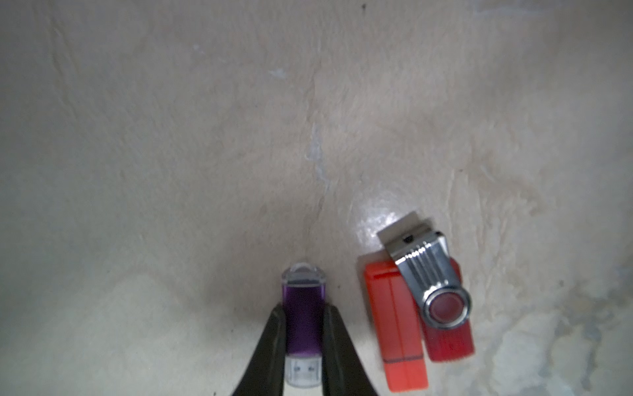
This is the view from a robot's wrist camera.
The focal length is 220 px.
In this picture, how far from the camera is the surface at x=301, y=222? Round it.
Approximately 0.08 metres.
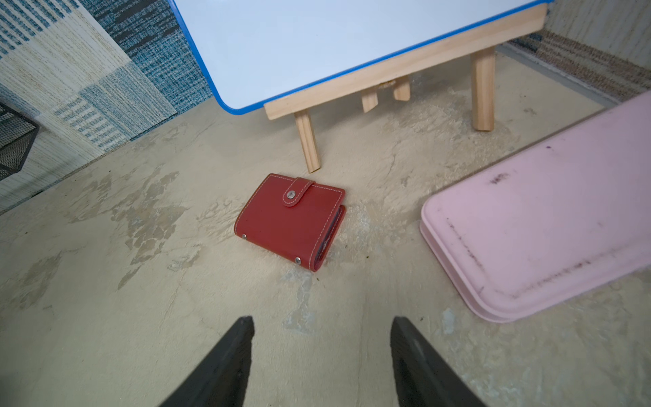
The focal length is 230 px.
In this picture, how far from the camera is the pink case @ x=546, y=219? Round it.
Approximately 0.15 metres.
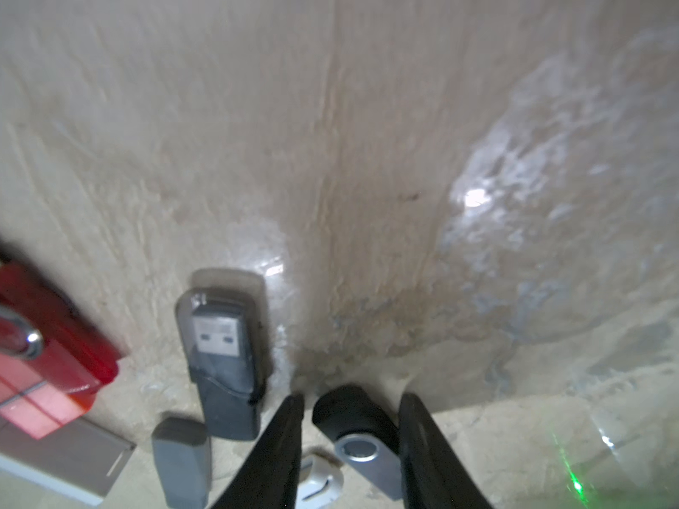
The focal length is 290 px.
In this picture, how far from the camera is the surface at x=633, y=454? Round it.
Approximately 0.10 metres.
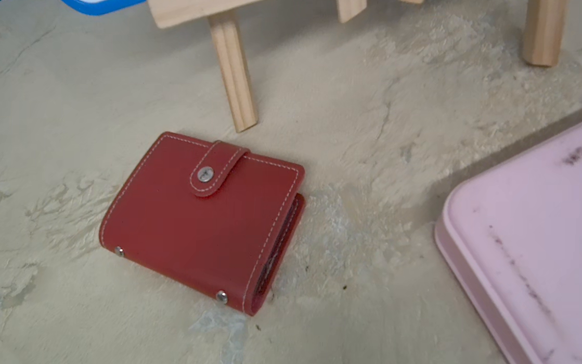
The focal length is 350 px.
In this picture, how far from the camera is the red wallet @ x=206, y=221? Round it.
Approximately 0.19 metres.
